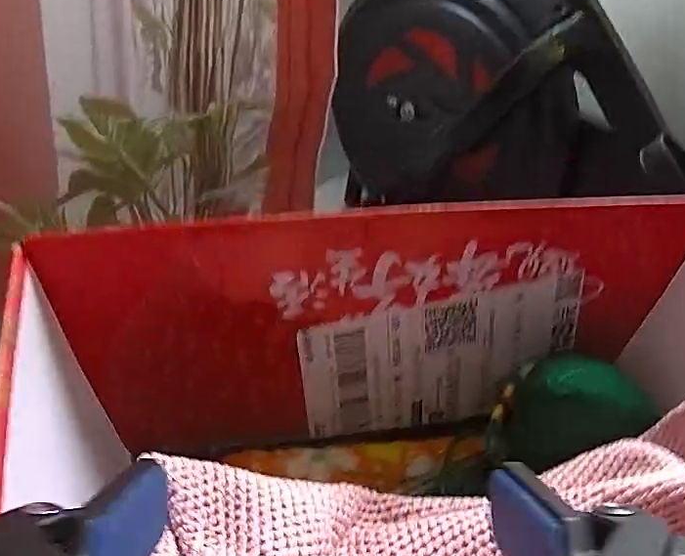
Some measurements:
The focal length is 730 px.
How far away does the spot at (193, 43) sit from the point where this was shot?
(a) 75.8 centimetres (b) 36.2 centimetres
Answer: (a) 75.8 centimetres
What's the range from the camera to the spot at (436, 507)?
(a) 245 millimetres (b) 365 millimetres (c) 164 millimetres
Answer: (a) 245 millimetres
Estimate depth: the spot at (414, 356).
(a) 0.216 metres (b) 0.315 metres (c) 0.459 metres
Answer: (b) 0.315 metres
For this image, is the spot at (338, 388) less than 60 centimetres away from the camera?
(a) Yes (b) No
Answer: (a) Yes
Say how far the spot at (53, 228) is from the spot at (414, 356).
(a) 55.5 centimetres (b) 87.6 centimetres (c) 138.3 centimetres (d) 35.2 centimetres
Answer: (a) 55.5 centimetres
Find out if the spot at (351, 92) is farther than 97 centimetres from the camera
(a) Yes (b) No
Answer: (a) Yes
